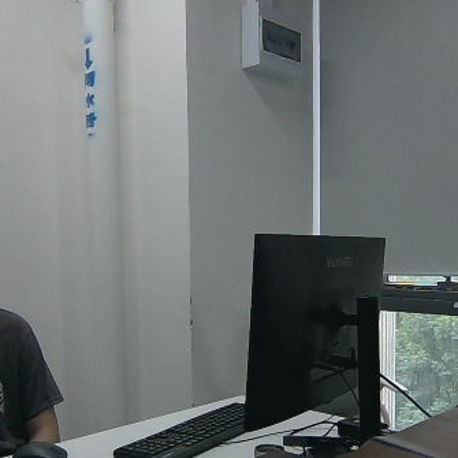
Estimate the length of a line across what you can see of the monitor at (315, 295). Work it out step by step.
Physical size ≈ 31.3 cm
Edge pixels: (311, 407), (318, 235)
Size in the image = sqrt((318 - 311)^2 + (407 - 235)^2) = 172 px
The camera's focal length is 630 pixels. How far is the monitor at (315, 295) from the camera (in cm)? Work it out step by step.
Depth = focal length * physical size / size in the image = 630 * 31.3 / 172 = 114.6 cm
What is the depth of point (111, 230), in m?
2.523
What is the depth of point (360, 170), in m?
2.723
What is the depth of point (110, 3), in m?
2.466
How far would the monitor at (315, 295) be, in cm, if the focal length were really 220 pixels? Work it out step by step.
Depth = focal length * physical size / size in the image = 220 * 31.3 / 172 = 40.0 cm
